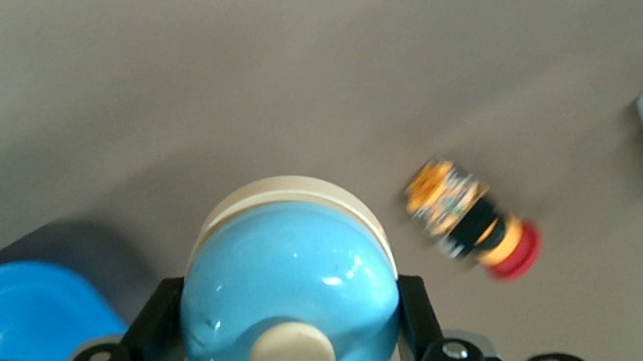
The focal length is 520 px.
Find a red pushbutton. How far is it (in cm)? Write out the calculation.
Location: (473, 219)
Endpoints: (413, 176), (526, 269)
Span in the image = sqrt((526 - 413)**2 + (269 - 176)**2) = 146 px
Real span ~ 8.1 cm
Distance = focal length * real span / span in the image = 520 * 8.1 / 146 = 28.8 cm
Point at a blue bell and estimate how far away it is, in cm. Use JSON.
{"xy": [287, 321], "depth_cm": 11.7}
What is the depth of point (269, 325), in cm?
11.7
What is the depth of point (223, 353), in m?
0.119
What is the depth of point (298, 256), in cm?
12.1
